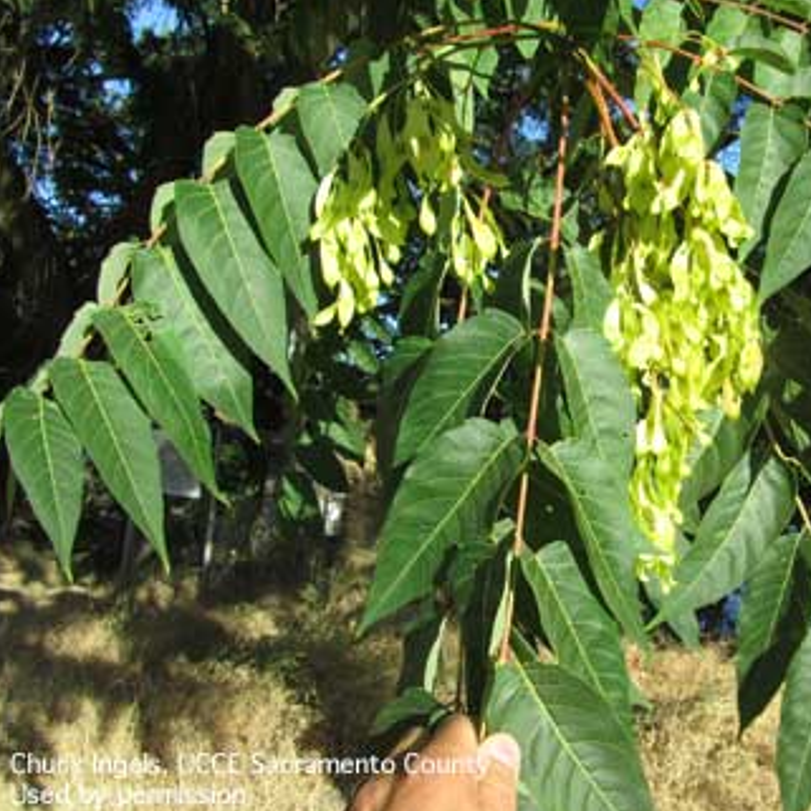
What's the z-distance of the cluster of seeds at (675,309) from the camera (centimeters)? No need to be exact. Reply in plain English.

Along the camera's viewing axis, the cluster of seeds at (675,309) is 75 cm out.

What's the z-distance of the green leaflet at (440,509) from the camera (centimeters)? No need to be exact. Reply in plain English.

Along the camera's viewing axis, the green leaflet at (440,509) is 68 cm out.

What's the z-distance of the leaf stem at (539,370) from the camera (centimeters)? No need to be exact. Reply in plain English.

Along the camera's viewing axis, the leaf stem at (539,370) is 74 cm out.

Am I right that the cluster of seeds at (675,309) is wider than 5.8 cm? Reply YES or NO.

YES

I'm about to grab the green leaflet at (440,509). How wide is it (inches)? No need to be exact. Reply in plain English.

The width of the green leaflet at (440,509) is 2 in.

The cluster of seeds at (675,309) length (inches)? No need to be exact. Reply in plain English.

Based on the photo, the length of the cluster of seeds at (675,309) is estimated at 10 in.

